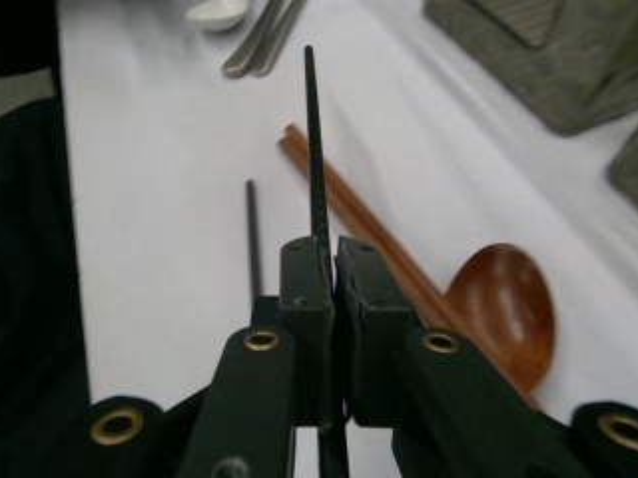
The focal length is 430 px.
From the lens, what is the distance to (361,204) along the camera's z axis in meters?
0.212

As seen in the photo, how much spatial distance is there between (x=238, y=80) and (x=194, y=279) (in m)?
0.152

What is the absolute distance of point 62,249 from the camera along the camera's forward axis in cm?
32.1

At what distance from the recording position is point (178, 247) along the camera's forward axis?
0.214 m

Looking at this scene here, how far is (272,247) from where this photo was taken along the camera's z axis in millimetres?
211

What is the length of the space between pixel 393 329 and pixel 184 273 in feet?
0.506

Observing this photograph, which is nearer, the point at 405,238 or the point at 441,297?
the point at 441,297

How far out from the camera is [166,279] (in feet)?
0.669

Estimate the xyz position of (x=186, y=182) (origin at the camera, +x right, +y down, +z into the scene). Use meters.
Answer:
(-0.075, -0.032, 0.239)

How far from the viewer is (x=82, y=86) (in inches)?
11.66

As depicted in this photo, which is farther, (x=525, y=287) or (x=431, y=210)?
(x=431, y=210)

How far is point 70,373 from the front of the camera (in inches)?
10.86

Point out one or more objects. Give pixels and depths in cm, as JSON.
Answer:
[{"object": "white table", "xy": [162, 180], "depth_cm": 24.1}, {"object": "wooden chopsticks", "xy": [359, 224], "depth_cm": 20.5}]

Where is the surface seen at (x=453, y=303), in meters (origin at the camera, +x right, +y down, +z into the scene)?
(0.053, 0.026, 0.178)

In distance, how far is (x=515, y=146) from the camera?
0.784 feet

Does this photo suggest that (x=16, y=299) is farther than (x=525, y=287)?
Yes

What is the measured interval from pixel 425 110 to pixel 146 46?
21.4 centimetres

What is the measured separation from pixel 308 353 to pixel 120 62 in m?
0.315
